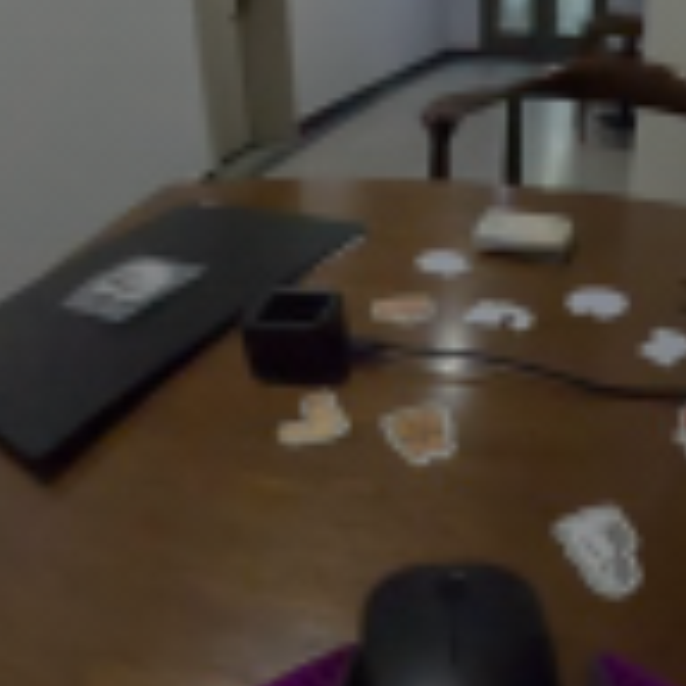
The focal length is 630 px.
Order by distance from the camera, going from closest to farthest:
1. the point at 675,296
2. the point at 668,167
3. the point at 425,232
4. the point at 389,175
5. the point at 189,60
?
the point at 675,296 → the point at 425,232 → the point at 668,167 → the point at 189,60 → the point at 389,175

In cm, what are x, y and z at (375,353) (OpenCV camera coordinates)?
(1.8, 0.6, 35.9)

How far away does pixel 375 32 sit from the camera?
4799 mm

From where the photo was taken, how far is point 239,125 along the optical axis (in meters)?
3.637

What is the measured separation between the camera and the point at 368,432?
0.302 meters

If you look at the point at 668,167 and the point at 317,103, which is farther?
the point at 317,103

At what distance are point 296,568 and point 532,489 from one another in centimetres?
10.6

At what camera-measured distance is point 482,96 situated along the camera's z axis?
105.6cm

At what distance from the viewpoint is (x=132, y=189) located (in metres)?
2.619

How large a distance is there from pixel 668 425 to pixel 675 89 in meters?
1.033

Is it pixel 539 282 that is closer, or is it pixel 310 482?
pixel 310 482

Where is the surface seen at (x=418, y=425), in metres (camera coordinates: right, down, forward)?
(0.036, 0.040, 0.302)

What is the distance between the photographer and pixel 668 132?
145.7cm

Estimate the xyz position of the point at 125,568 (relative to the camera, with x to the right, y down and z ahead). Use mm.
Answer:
(-98, 92, 248)

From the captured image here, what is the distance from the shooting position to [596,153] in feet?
11.921

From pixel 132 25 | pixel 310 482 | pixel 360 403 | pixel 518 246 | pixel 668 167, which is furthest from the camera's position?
pixel 132 25

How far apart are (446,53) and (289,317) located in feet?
23.608

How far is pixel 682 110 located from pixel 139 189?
227.1 centimetres

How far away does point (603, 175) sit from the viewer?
3250 millimetres

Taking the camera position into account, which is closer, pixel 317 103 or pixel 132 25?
pixel 132 25

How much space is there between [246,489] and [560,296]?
0.785 ft

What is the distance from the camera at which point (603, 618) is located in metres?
0.195

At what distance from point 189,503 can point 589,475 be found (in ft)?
0.598
